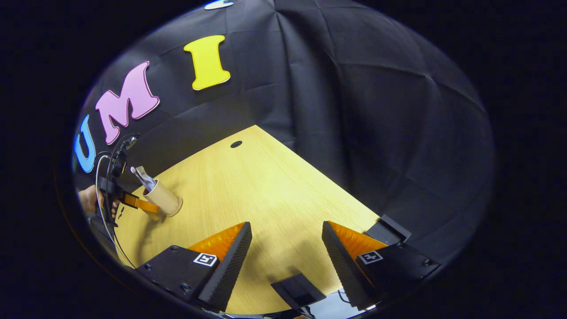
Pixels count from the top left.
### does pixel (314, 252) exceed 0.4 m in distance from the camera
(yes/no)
No

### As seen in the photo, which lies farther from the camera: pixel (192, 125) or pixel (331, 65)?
Pixel (192, 125)

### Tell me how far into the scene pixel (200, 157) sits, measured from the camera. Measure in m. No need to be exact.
About 0.57 m

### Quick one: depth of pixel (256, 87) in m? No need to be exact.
About 0.57 m

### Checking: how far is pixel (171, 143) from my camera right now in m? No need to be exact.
About 0.51 m

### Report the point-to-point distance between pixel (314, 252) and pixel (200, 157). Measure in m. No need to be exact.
About 0.61 m

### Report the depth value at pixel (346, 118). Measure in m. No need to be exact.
About 0.52 m

